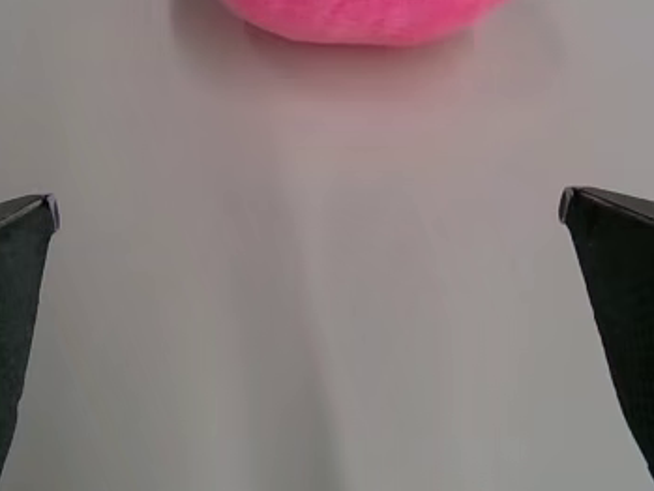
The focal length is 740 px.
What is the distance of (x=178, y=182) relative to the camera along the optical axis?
0.653ft

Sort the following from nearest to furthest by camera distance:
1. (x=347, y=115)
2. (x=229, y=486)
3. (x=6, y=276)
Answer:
(x=6, y=276) < (x=229, y=486) < (x=347, y=115)

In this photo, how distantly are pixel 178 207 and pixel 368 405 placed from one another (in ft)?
0.232

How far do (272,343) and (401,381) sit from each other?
3.2 cm

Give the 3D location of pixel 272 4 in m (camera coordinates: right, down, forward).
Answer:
(-0.015, -0.064, 0.191)

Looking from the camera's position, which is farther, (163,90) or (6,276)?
(163,90)

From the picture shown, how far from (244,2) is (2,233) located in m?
0.129

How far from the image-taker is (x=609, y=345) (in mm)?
93

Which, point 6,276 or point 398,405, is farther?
point 398,405

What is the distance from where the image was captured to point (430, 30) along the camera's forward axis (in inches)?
8.13

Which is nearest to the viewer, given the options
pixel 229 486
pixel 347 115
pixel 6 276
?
pixel 6 276

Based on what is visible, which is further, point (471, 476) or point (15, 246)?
point (471, 476)

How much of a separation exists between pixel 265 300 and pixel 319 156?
0.049 metres

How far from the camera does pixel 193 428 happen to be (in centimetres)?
16.6

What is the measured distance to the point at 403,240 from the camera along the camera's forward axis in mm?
202

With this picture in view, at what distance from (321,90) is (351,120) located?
1.4cm

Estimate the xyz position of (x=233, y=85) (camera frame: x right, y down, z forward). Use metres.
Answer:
(-0.029, -0.049, 0.219)

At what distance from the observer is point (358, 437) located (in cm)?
17.3

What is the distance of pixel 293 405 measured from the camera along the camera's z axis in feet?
0.572

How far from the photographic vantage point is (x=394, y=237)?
0.203 metres

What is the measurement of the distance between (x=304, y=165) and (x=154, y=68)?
5.5cm

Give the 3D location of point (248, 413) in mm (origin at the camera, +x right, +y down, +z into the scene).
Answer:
(-18, 38, 171)

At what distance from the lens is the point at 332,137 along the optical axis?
21.7cm
